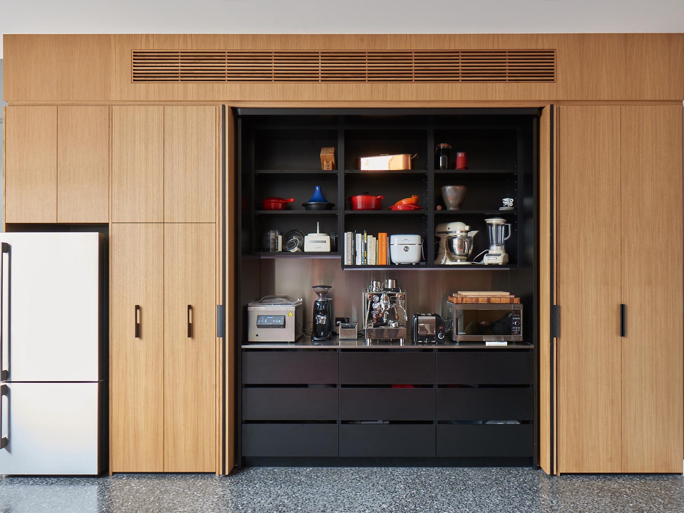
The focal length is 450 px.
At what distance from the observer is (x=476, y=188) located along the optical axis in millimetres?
3332

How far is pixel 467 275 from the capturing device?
337 cm

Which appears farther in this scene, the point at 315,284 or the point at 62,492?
the point at 315,284

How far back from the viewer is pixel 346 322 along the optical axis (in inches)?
131

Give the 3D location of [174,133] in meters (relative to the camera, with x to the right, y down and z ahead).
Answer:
(-1.03, -0.76, 2.75)

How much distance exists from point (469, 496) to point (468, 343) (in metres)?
0.89

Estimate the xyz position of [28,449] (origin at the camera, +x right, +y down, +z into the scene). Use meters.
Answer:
(-1.89, 1.16, 2.69)

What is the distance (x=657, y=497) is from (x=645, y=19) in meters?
2.73

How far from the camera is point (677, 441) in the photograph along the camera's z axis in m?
2.73

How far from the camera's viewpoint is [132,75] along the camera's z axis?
9.00 feet

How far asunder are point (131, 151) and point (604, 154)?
2897mm

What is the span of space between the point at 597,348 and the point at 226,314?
7.50ft

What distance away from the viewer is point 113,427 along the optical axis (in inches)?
108

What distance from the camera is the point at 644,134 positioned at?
2.73 m

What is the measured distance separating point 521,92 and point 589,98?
41cm

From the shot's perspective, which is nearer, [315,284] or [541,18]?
[541,18]

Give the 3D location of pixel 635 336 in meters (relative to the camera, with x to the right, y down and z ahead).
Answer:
(1.79, 0.49, 2.73)

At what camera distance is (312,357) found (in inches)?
113

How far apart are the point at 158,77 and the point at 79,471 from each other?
245 centimetres

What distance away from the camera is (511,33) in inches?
109
